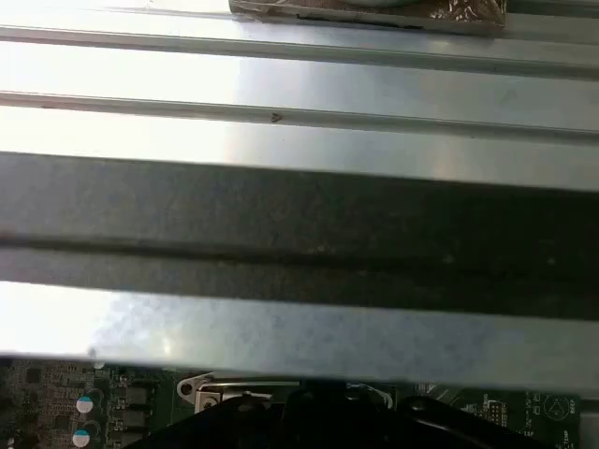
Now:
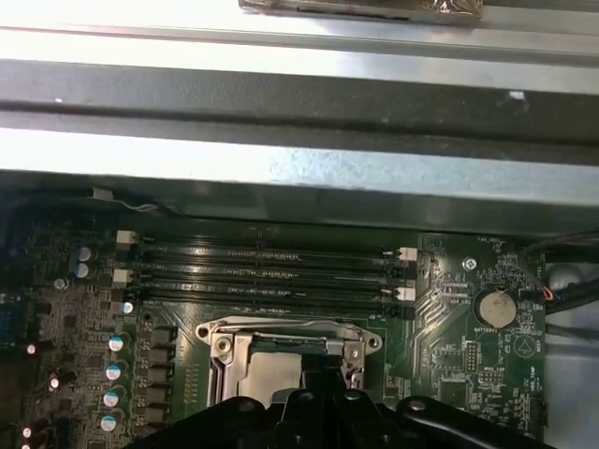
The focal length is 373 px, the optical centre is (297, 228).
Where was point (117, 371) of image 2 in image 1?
[86, 437]
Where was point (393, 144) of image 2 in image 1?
[458, 297]
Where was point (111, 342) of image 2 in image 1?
[80, 403]
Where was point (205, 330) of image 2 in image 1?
[188, 387]
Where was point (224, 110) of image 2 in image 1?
[154, 240]
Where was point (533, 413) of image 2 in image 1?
out of view
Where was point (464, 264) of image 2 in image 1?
hidden
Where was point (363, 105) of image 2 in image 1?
[407, 231]
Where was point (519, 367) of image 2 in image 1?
[550, 431]
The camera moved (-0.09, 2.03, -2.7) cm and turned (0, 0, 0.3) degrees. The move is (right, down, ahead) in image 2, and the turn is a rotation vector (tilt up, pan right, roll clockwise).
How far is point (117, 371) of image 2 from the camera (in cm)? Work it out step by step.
Match in image 1: (86, 437)
Lens distortion: small
Corrected for the turn = (86, 437) rotated by (0, 0, -0.3) degrees = (87, 438)
Parallax in y = 438 - 371 = 67 px
Pixels from centre = 438 - 228 = 210 px
Depth = (focal length * move down - pixels from centre * move ahead) / parallax = (373 * 2.03 - 210 * (-2.7)) / 67 = (757.19 - (-567)) / 67 = 1324.19 / 67 = 19.8 cm
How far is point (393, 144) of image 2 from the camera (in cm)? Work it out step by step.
Match in image 1: (458, 297)
Lens distortion: small
Corrected for the turn = (458, 297) rotated by (0, 0, -0.3) degrees = (458, 296)
Parallax in y = 296 - 144 = 152 px
Pixels from centre = 296 - 228 = 68 px
Depth = (focal length * move down - pixels from centre * move ahead) / parallax = (373 * 2.03 - 68 * (-2.7)) / 152 = (757.19 - (-183.6)) / 152 = 940.79 / 152 = 6.2 cm
